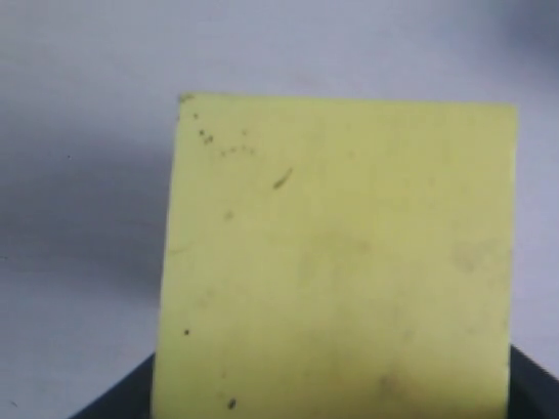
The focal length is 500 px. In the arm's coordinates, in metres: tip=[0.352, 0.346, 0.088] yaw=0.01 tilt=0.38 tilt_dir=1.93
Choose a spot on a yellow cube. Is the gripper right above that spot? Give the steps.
Yellow cube: at (334, 273)
Going straight down, the gripper lands at: (357, 302)
Error right in the image ≈ 0.003 m
Error up in the image ≈ 0.025 m
Image right, in the arm's axes = (cos(yaw), sin(yaw)) = (cos(0.01), sin(0.01)) = (1.000, 0.010)
Image up, in the arm's axes = (-sin(yaw), cos(yaw)) = (-0.010, 1.000)
Move = error right × image right + error up × image up = 0.003 × (1.000, 0.010) + 0.025 × (-0.010, 1.000) = (0.003, 0.025) m
Goal = tip + move = (0.352, 0.346) + (0.003, 0.025) = (0.355, 0.371) m
Length of the move = √(0.003² + 0.025²) = 0.025 m
Lined up (within 0.02 m)? 0.025 ≥ 0.02, so no
